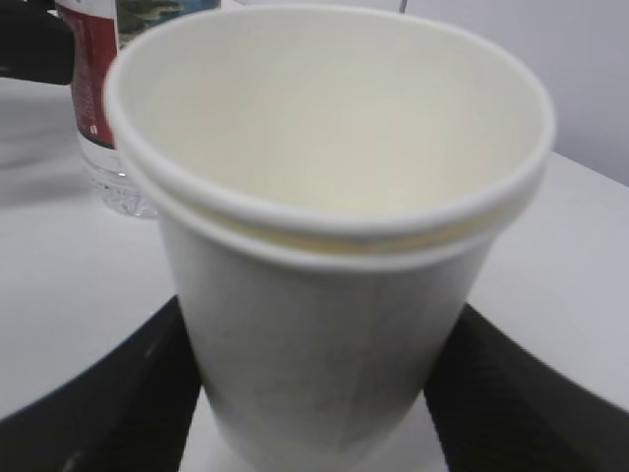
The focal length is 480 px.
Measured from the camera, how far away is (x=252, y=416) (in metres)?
0.095

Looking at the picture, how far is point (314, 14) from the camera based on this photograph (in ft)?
0.326

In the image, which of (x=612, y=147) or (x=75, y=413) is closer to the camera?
(x=75, y=413)

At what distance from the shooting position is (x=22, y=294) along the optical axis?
188 mm

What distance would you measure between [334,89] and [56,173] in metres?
0.212

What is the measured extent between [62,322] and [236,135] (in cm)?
12.1

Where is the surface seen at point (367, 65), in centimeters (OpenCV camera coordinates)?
(1.1, -3.2, 10.2)

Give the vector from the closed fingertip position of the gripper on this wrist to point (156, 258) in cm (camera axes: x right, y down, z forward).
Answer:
(-7.0, -0.8, 9.3)

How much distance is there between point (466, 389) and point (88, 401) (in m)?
0.066

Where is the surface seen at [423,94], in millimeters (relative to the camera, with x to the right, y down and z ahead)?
(22, -25, 99)

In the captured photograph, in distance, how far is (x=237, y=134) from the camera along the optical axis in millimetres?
104

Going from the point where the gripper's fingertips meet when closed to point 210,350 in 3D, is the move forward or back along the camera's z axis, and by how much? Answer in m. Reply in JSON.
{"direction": "back", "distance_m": 0.035}

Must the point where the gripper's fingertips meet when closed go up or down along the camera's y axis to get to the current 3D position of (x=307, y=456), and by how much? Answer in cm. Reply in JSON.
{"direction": "down", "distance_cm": 2.5}

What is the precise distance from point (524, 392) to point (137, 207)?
198mm

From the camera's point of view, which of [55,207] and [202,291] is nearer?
[202,291]

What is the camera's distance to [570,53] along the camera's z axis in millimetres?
370

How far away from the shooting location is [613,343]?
20.3 centimetres

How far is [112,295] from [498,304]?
0.164 metres

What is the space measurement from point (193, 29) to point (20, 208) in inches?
7.37

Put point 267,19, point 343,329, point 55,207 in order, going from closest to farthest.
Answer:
point 343,329 < point 267,19 < point 55,207

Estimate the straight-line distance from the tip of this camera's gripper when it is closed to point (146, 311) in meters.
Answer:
0.094

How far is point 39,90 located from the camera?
1.138ft

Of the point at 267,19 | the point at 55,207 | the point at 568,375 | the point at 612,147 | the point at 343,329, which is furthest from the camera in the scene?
the point at 612,147

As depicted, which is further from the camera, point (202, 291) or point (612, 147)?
point (612, 147)

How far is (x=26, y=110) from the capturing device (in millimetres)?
318

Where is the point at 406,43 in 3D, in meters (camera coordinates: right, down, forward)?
(0.018, -0.035, 0.098)

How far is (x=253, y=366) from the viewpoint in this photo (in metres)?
0.080
